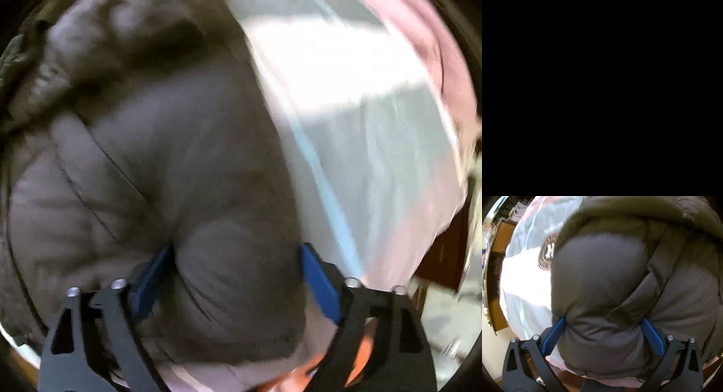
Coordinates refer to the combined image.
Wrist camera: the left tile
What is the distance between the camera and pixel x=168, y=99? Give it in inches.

3.6 inches.

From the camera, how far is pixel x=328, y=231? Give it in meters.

0.124 meters.

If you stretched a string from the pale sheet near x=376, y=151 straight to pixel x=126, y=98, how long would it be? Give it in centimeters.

19.5 centimeters.

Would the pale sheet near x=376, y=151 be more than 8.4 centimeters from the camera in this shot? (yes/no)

Yes.

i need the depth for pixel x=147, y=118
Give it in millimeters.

88 millimeters.

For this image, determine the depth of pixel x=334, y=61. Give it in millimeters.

120 millimeters.

